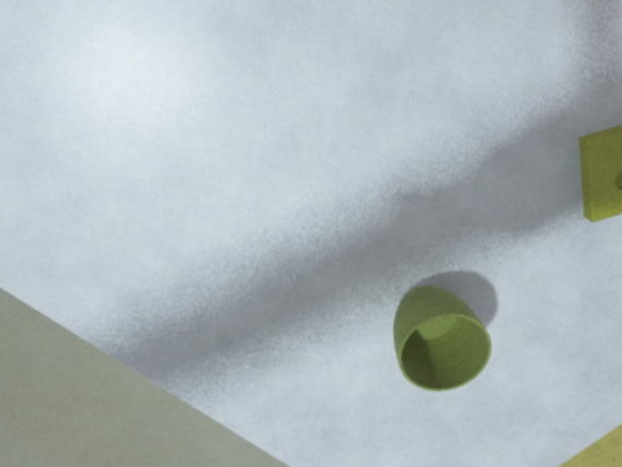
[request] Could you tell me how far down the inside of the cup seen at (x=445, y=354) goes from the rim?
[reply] 4.2 cm
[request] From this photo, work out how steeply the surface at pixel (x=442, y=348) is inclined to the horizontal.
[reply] 76°
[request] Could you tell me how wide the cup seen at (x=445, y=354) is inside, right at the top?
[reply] 5.1 cm
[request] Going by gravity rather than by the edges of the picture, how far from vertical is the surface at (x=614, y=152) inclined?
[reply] 90°
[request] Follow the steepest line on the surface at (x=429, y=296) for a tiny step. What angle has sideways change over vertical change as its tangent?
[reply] 9°
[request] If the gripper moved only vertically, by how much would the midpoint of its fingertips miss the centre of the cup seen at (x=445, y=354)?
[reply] 7.9 cm
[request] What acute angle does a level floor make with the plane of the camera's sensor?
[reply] 23°
